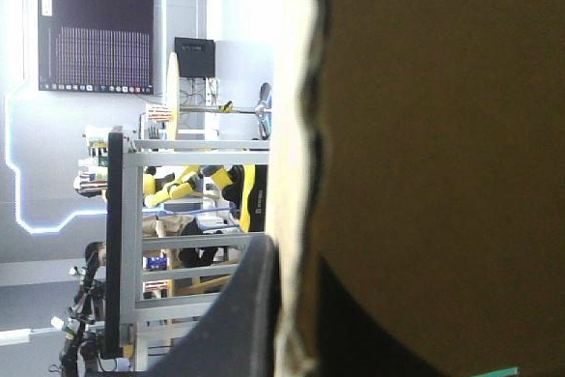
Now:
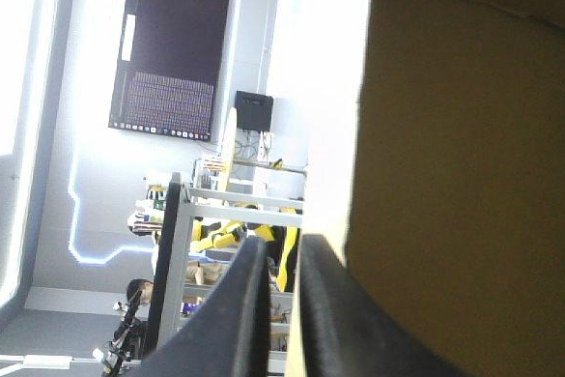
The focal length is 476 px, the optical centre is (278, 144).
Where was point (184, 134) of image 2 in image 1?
[124, 89]
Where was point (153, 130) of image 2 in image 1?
[89, 88]
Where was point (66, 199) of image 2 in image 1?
[4, 171]
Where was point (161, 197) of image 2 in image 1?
[105, 153]
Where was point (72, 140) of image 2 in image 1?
[1, 107]
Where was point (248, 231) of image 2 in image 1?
[205, 178]
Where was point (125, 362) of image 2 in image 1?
[88, 326]
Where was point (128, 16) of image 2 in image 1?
out of view
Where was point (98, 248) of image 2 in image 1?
[48, 217]
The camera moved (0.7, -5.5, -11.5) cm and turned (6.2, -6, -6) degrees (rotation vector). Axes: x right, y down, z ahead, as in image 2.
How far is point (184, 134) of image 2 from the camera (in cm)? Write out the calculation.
Match in image 1: (124, 89)
Lens distortion: small
Without the rotation = (124, 89) rotated by (-6.2, 6, 6) degrees = (182, 129)
Shift in y = 129 - 134 = -5 px, too small to triangulate
Estimated depth ≈ 556.9 cm
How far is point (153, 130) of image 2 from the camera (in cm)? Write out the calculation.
Match in image 1: (89, 88)
Lens distortion: small
Without the rotation = (89, 88) rotated by (-6.2, 6, 6) degrees = (150, 125)
Shift in y = 125 - 130 = -5 px, too small to triangulate
Estimated depth ≈ 554.4 cm
